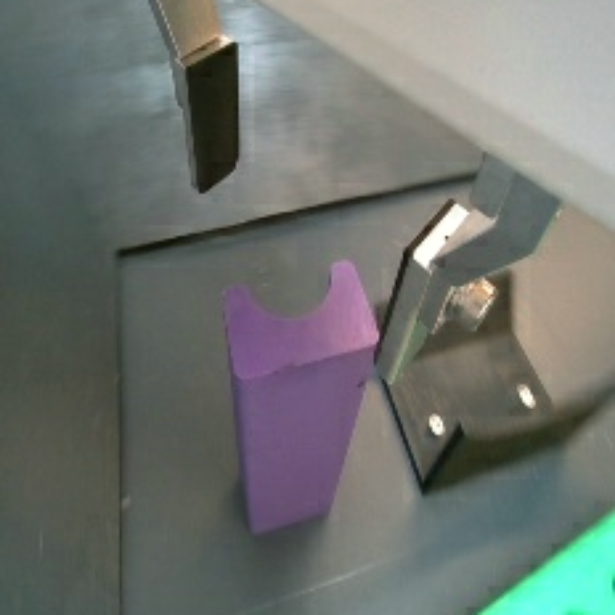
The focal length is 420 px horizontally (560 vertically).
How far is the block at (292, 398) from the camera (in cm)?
18.6
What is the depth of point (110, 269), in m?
0.367
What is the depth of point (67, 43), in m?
0.365
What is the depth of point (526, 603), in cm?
21.4
